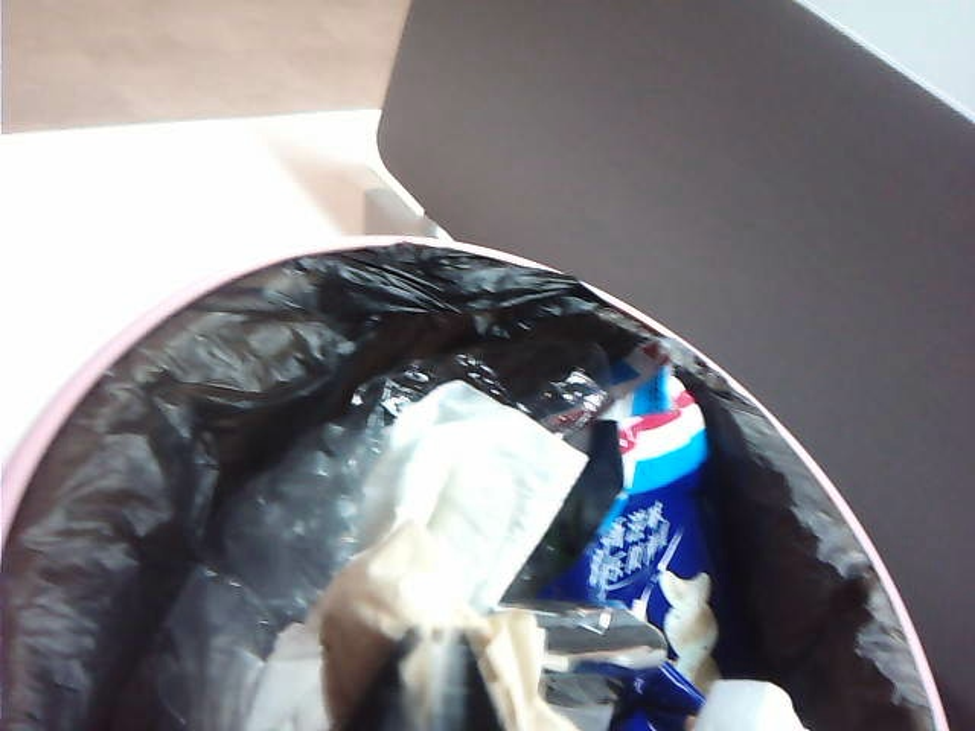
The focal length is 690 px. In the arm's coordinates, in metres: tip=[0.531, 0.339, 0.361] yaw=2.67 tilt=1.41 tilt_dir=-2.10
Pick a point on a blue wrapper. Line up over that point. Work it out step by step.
Blue wrapper: at (648, 533)
Spot straight below the gripper: (431, 632)
Error right in the picture ≈ 0.086 m
Error up in the picture ≈ 0.087 m
Picture right, in the arm's axes = (cos(yaw), sin(yaw)) = (cos(2.67), sin(2.67)) = (-0.891, 0.454)
Picture up, in the arm's axes = (-sin(yaw), cos(yaw)) = (-0.454, -0.891)
Move = error right × picture right + error up × picture up = 0.086 × (-0.891, 0.454) + 0.087 × (-0.454, -0.891) = (-0.116, -0.038) m
Target = tip + move = (0.531, 0.339) + (-0.116, -0.038) = (0.415, 0.301) m
Length of the move = √((-0.116)² + (-0.038)²) = 0.122 m
Lined up before moving (within 0.02 m)? 0.122 ≥ 0.02, so no
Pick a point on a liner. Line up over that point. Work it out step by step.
Liner: at (200, 459)
Spot straight below the gripper: (431, 632)
Error right in the picture ≈ -0.050 m
Error up in the picture ≈ 0.072 m
Picture right, in the arm's axes = (cos(yaw), sin(yaw)) = (cos(2.67), sin(2.67)) = (-0.891, 0.454)
Picture up, in the arm's axes = (-sin(yaw), cos(yaw)) = (-0.454, -0.891)
Move = error right × picture right + error up × picture up = -0.050 × (-0.891, 0.454) + 0.072 × (-0.454, -0.891) = (0.012, -0.087) m
Target = tip + move = (0.531, 0.339) + (0.012, -0.087) = (0.543, 0.252) m
Length of the move = √(0.012² + (-0.087)²) = 0.088 m
Lined up before moving (within 0.02 m)? 0.088 ≥ 0.02, so no
